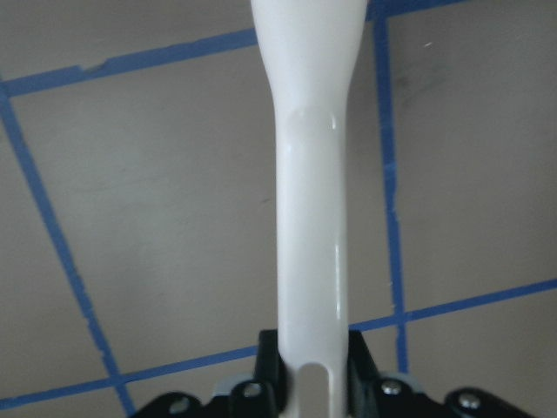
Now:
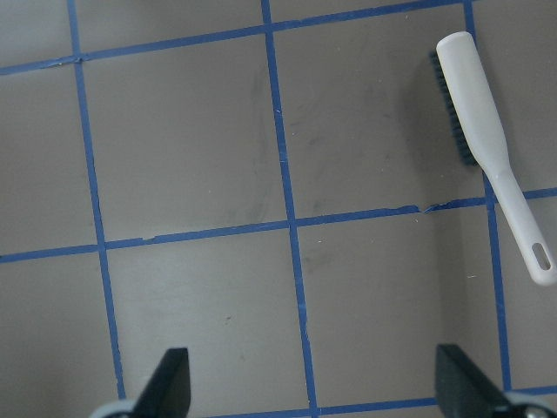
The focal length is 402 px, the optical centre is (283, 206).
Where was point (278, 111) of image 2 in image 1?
out of view
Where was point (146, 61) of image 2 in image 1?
out of view
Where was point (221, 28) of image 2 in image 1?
out of view
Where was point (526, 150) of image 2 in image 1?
out of view
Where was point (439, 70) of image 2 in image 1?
out of view
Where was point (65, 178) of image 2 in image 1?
out of view
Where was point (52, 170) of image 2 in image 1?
out of view
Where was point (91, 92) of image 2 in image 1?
out of view
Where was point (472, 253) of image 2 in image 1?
out of view
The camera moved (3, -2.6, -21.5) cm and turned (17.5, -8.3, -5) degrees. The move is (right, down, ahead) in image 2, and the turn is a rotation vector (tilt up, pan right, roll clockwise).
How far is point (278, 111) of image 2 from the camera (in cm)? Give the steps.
Same point in image 1: out of view, so can't triangulate
Depth ≈ 49.1 cm
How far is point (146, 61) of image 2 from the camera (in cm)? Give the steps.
Same point in image 1: out of view, so can't triangulate
Depth ≈ 49.8 cm
